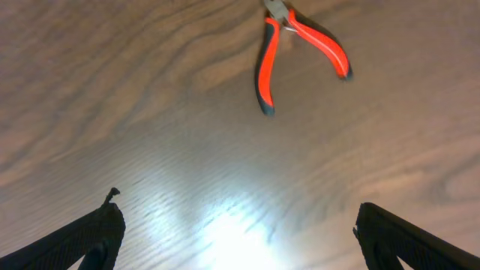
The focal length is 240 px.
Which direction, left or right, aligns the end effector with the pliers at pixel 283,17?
Right.
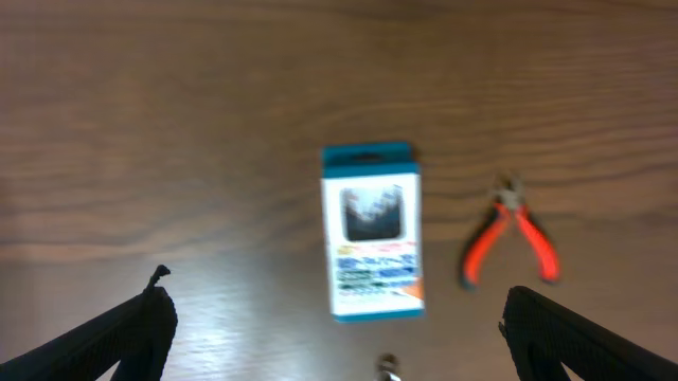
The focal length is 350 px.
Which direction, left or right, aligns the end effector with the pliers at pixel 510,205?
Right.
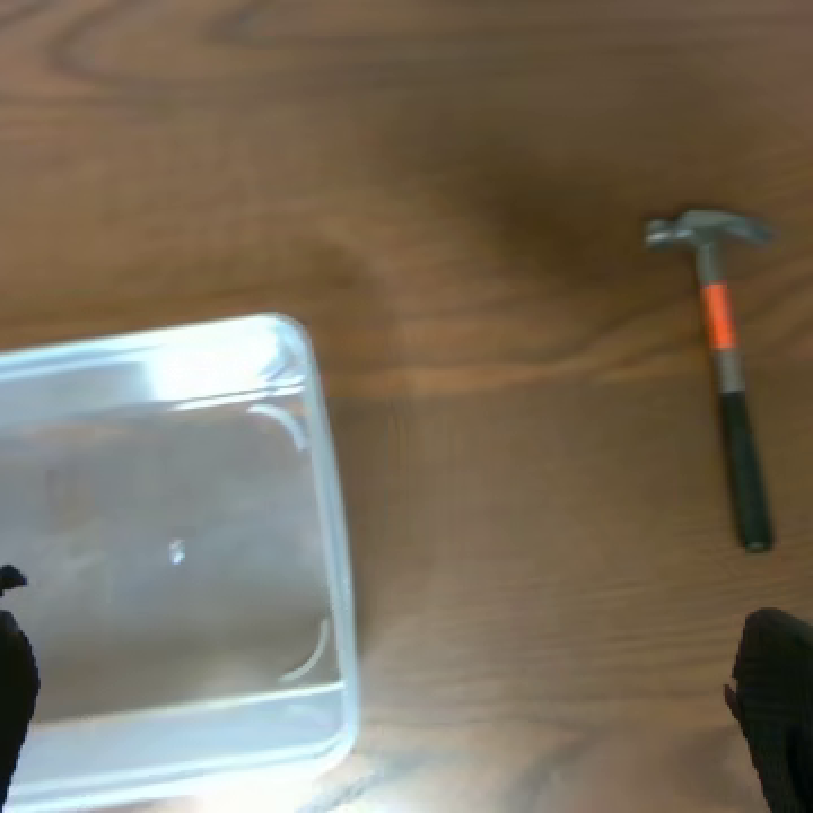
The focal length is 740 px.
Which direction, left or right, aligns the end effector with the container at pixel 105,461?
Left.
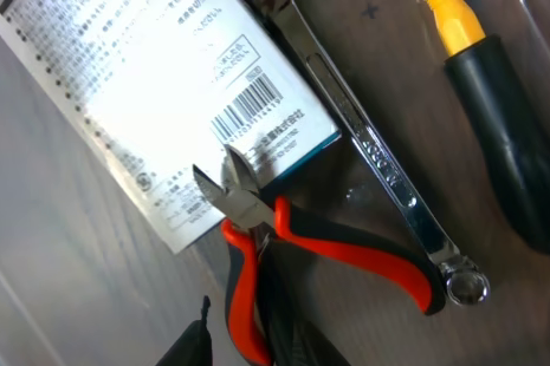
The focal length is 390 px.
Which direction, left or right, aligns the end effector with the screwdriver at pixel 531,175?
Right.
